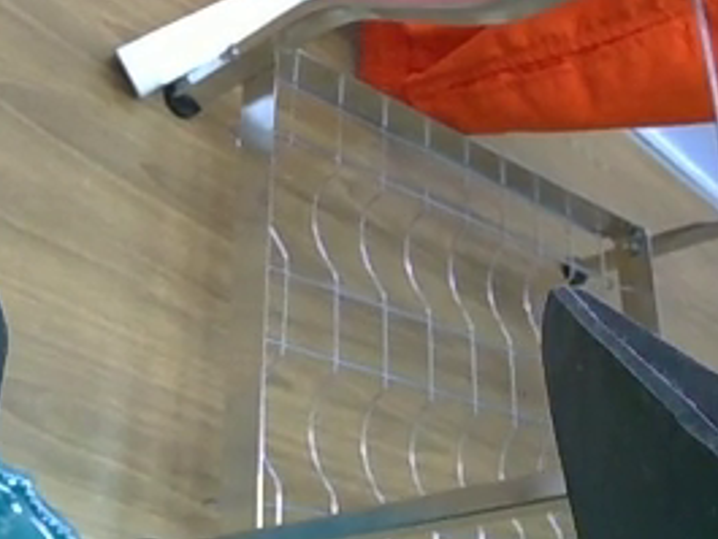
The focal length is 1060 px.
The actual distance between the surface at (275, 106) and the surface at (678, 532) is close to 47.8cm.
In this image, the depth of the surface at (107, 52) is roughly 58.7cm.
Looking through the camera, the surface at (275, 106) is about 56.0cm away.
The estimated depth of the surface at (678, 532) from the camera is 10.0cm.
